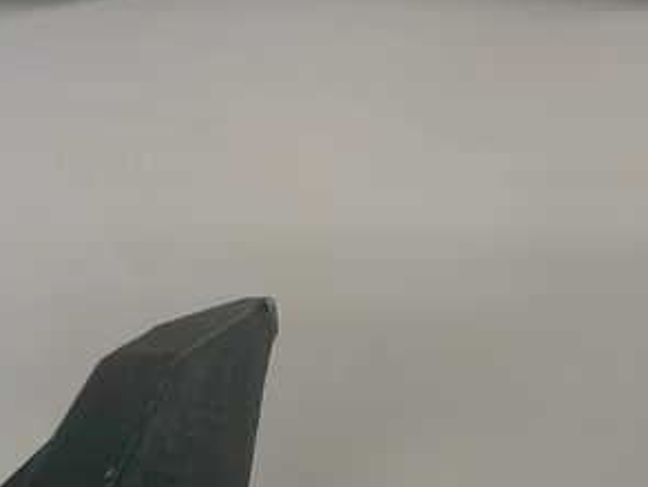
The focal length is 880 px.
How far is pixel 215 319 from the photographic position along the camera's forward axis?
0.300 ft

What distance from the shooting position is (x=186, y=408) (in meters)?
0.076

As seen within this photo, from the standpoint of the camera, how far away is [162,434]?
7.1 centimetres

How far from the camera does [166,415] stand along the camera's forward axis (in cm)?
7.3

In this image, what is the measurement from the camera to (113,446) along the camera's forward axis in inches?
2.64

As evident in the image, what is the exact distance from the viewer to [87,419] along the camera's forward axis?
0.071 meters
